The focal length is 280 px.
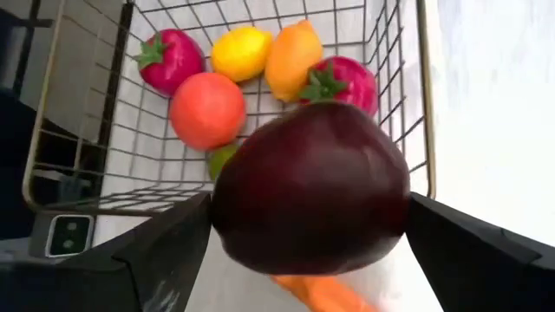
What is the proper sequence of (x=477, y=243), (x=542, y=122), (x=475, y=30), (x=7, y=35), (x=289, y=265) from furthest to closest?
(x=7, y=35) → (x=475, y=30) → (x=542, y=122) → (x=289, y=265) → (x=477, y=243)

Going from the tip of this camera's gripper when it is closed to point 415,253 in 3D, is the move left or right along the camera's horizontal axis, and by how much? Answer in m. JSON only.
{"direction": "right", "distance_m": 0.036}

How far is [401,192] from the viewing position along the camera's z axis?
0.089 metres

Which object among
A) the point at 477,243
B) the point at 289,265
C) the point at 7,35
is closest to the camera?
the point at 477,243

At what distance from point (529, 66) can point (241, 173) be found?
306 mm

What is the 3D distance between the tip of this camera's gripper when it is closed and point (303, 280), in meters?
0.158

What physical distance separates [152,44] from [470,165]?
33.5cm

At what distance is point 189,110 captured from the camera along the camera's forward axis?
0.819ft

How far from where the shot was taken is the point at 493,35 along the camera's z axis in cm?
26.9

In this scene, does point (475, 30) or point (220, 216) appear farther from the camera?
point (475, 30)

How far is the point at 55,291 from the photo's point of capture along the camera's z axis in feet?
0.137

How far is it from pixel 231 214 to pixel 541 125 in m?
0.292

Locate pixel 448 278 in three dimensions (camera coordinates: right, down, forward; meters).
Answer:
(0.048, 0.035, 0.080)

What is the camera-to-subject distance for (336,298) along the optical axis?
0.753 ft

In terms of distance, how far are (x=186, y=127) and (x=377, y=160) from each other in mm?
206

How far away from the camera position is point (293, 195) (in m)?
0.083

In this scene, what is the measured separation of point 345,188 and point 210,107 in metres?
0.193

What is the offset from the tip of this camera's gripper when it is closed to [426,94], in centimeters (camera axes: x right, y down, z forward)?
(7.5, -5.6, 5.4)

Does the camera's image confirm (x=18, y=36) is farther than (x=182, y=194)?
Yes

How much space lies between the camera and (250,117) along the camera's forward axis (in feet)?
1.027

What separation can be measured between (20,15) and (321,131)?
228.1cm

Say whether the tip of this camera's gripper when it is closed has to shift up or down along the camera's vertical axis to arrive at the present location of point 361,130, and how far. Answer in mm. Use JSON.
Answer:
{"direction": "up", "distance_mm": 27}

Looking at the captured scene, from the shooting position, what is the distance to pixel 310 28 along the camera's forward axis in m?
0.267

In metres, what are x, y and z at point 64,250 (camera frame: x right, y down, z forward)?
(-0.227, 0.097, 0.292)

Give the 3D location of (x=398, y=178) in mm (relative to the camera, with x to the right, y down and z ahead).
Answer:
(37, 6, 88)

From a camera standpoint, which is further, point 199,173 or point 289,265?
point 199,173

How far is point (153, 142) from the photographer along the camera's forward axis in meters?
0.340
